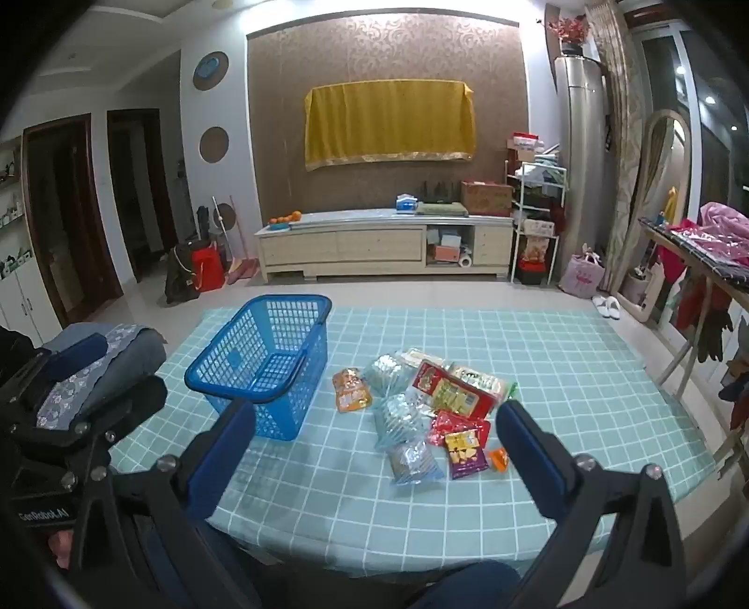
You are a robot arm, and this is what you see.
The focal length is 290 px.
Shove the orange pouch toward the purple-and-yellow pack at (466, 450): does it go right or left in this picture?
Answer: Right
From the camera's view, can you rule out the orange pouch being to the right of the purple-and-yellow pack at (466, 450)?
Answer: Yes
